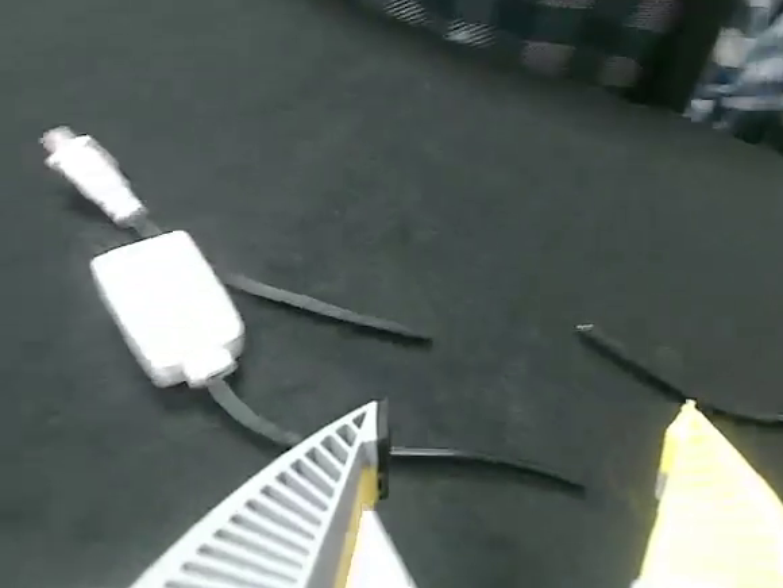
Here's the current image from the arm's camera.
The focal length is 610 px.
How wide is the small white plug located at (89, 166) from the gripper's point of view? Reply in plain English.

The small white plug located at (89, 166) is approximately 1.9 cm in width.

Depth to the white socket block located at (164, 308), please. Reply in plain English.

The camera sees the white socket block located at (164, 308) at a depth of 19.7 cm.

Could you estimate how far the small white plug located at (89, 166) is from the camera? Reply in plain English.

The estimated depth of the small white plug located at (89, 166) from the camera is 23.7 cm.

